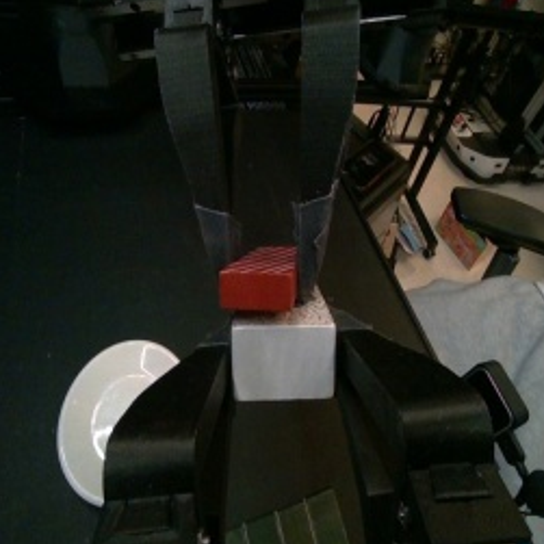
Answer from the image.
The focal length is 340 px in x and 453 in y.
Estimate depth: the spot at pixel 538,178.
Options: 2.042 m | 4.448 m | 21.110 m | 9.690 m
2.042 m

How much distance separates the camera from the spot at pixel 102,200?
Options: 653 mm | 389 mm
389 mm

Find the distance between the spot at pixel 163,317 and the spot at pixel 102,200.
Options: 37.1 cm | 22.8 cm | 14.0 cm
14.0 cm

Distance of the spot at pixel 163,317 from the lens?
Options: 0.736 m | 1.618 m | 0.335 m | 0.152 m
0.335 m

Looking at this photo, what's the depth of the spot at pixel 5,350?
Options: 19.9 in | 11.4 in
11.4 in

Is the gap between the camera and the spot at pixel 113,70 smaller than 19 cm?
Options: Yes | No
No

